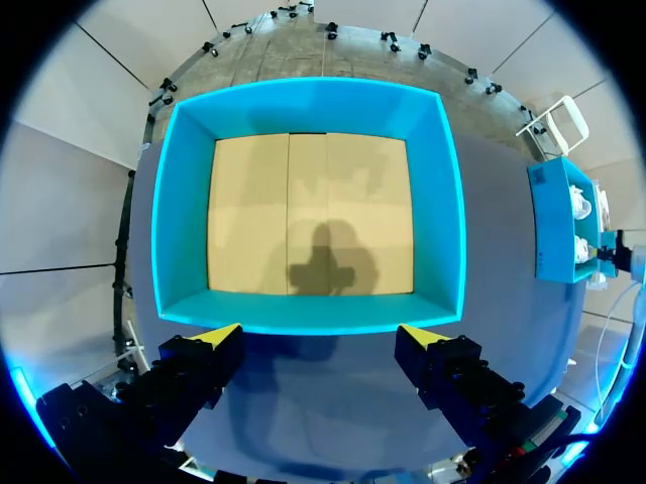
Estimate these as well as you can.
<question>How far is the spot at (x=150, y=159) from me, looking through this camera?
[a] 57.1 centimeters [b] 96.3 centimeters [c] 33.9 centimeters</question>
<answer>c</answer>
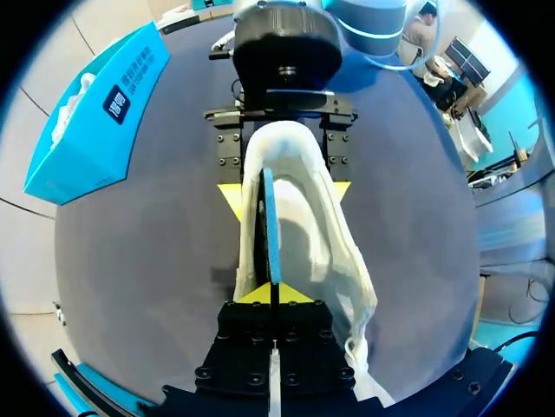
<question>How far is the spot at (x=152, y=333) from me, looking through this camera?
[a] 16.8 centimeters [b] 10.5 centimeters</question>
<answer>a</answer>
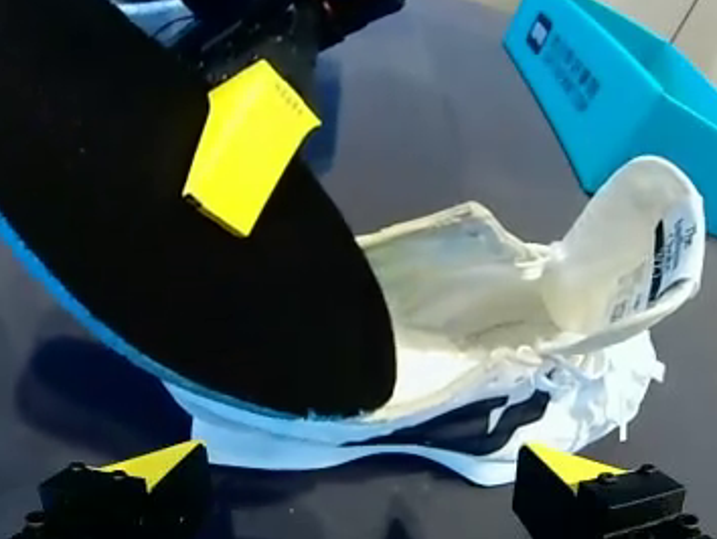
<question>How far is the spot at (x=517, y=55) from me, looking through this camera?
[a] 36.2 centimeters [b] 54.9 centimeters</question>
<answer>b</answer>
